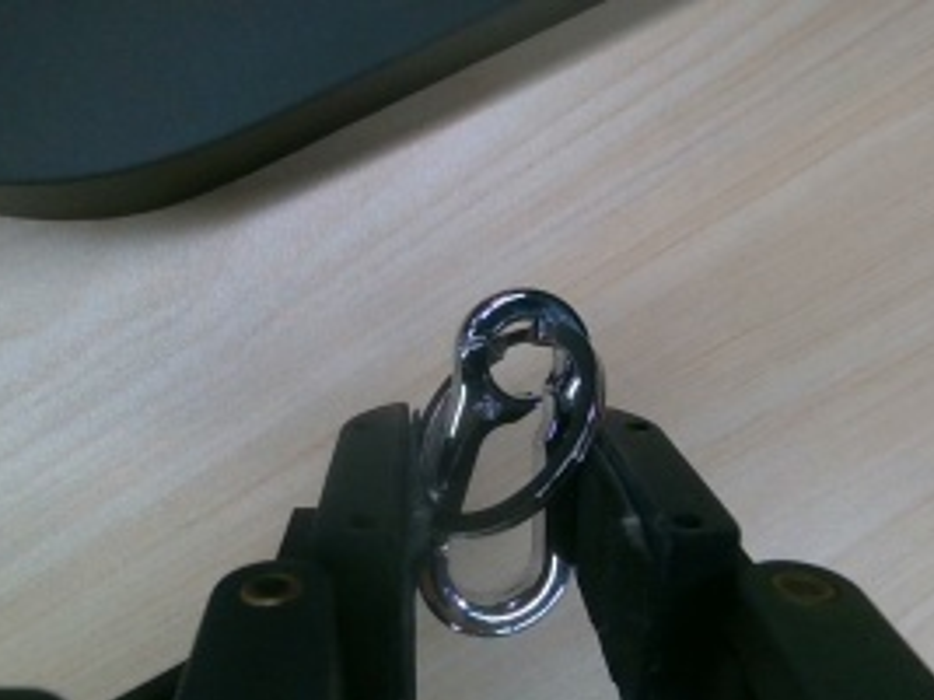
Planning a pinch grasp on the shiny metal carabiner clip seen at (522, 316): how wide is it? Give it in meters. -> 0.019 m
